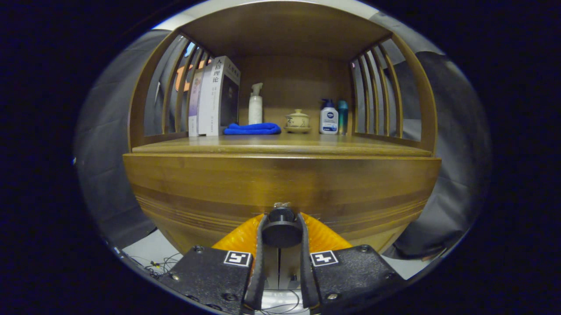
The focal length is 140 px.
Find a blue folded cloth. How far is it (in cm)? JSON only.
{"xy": [253, 128], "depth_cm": 33.8}
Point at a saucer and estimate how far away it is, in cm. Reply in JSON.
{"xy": [298, 131], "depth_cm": 40.1}
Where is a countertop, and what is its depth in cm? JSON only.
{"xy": [280, 146], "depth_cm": 14.9}
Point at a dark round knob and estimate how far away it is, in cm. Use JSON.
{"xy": [282, 228], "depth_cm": 10.5}
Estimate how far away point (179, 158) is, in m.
0.135
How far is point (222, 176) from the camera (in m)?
0.140
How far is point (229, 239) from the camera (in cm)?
8.7
